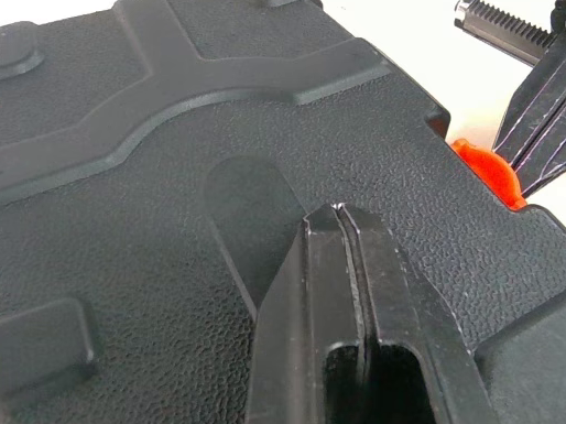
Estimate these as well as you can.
(1) I'd like the distance from the camera to the spot at [193, 258]. In cm, please. Return JSON.
Solution: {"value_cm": 9.9}
(2) Where along the depth axis is the spot at [222, 308], counting from the camera, in cm? Return JSON.
Solution: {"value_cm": 9.2}
(3) From the camera, how far is the spot at [219, 134], in cm? Return JSON.
Solution: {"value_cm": 12.1}
(4) The spot at [193, 258] and the spot at [222, 308]: distance, in cm? Return JSON.
Solution: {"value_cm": 1.4}
(5) What distance is the spot at [67, 122] from the camera at, in cm? Return JSON.
Solution: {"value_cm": 12.3}
